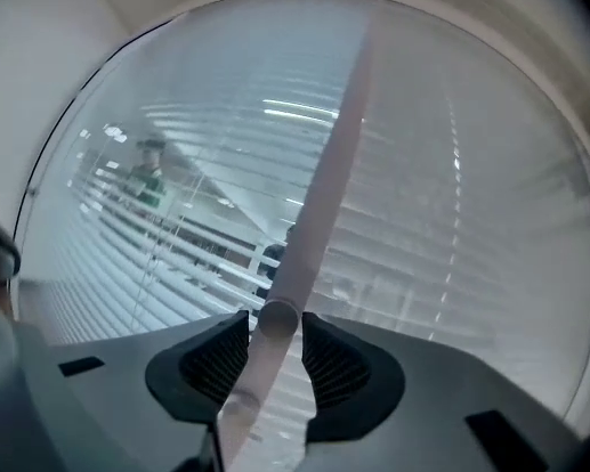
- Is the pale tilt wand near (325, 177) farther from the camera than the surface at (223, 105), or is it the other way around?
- the surface at (223, 105)
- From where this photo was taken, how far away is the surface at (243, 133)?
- approx. 19 centimeters
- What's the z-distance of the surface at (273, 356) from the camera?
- approx. 12 centimeters
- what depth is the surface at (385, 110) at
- approx. 17 centimeters
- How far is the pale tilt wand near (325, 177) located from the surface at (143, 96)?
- approx. 45 centimeters
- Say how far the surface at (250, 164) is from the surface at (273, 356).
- approx. 19 centimeters
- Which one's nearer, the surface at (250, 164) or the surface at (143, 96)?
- the surface at (250, 164)
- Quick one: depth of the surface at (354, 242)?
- approx. 14 centimeters
